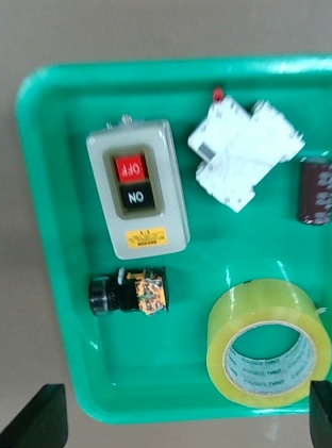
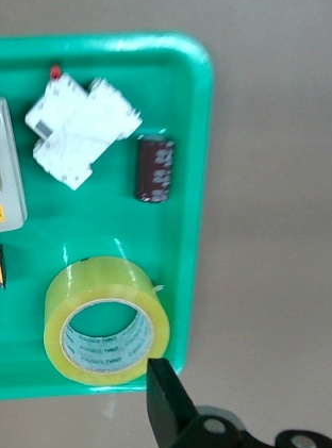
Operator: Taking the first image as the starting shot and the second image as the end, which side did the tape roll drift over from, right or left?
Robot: right
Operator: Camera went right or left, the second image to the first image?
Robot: left
